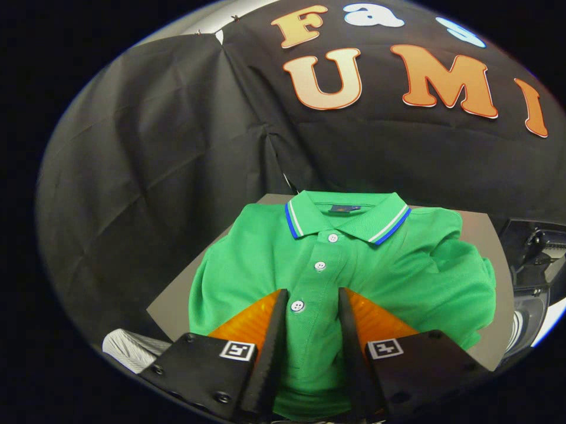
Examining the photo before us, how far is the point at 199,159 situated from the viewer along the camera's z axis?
62.5cm

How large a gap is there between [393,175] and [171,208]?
0.850 metres

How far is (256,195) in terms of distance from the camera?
0.829 m

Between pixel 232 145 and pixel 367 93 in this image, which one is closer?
pixel 367 93

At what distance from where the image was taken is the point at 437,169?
20.83 inches

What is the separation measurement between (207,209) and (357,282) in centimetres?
65.1

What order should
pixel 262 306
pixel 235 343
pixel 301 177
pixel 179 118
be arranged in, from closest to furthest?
pixel 235 343
pixel 262 306
pixel 179 118
pixel 301 177

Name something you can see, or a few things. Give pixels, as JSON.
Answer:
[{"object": "grey board", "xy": [480, 235]}]

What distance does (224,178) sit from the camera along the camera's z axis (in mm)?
709

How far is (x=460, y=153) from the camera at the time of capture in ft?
1.405

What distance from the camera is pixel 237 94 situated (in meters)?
0.648

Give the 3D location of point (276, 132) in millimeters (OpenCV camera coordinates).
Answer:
(-40, -409, 791)

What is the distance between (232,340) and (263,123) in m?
0.872

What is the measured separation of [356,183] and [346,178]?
1.94 inches

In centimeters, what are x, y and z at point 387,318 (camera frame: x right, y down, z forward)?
(5.6, 7.0, 7.9)

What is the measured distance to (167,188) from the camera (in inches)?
21.72

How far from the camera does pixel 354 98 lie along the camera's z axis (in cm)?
54.5

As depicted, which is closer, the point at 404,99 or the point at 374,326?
the point at 374,326
